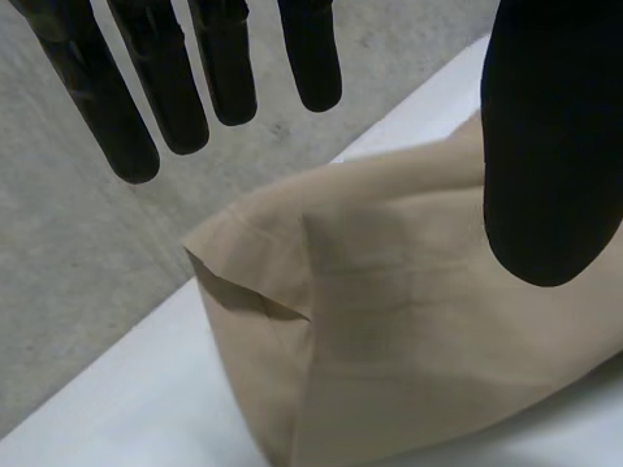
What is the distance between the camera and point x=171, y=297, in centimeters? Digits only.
54.5
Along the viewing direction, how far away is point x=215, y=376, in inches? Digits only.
12.4
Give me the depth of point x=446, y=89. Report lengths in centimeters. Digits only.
65.8
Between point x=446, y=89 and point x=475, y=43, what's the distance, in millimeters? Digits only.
251
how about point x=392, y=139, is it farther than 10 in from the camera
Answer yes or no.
Yes.
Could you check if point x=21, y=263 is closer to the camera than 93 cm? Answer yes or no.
Yes.
